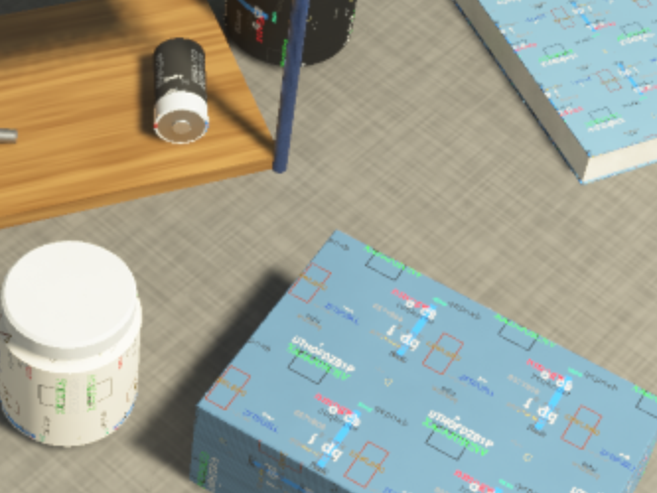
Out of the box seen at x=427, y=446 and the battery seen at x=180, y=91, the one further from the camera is the battery.
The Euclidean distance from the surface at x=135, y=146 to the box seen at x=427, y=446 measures 30.4 cm.
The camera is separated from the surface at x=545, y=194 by 122.2 cm.
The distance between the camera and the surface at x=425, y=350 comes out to 104.4 cm.
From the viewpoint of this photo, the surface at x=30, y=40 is 124.4 cm away.
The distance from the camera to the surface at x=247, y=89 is 123.6 cm.
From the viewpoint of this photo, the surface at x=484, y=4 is 128.6 cm away.
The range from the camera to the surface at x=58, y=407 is 103.3 cm.
